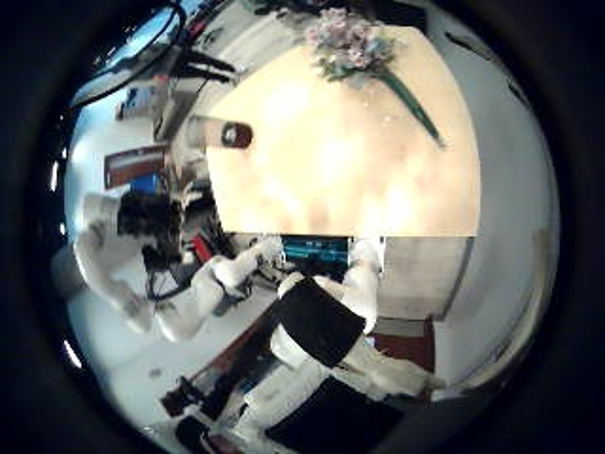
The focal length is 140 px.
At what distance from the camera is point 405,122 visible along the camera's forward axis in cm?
27.4

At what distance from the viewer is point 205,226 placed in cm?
245.6

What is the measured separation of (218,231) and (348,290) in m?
2.496

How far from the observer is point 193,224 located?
2.334 meters

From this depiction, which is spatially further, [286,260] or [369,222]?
[286,260]

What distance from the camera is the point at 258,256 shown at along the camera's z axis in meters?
0.601

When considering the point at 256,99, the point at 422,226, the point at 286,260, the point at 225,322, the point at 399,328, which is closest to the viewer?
the point at 422,226

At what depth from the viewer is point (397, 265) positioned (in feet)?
3.519

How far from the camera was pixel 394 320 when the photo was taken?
1.185 meters

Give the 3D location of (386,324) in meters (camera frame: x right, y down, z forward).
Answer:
(0.961, 1.092, 1.169)

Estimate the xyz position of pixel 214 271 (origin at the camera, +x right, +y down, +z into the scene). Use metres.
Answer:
(-0.339, 0.195, 0.513)

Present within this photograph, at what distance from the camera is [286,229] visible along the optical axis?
602 mm

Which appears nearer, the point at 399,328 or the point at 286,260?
the point at 286,260

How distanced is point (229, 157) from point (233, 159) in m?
0.034

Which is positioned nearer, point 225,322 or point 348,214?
point 348,214

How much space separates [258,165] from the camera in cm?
57.4

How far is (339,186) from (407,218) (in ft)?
0.762

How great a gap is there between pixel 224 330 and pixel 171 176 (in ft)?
6.145

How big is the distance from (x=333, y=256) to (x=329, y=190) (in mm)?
281

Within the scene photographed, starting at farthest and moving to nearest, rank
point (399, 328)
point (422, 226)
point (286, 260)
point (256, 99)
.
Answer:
1. point (399, 328)
2. point (286, 260)
3. point (256, 99)
4. point (422, 226)

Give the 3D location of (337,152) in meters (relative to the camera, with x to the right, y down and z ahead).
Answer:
(0.123, -0.220, 0.404)

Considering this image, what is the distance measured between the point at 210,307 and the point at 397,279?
1.432 m

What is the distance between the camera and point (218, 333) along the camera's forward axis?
1327mm
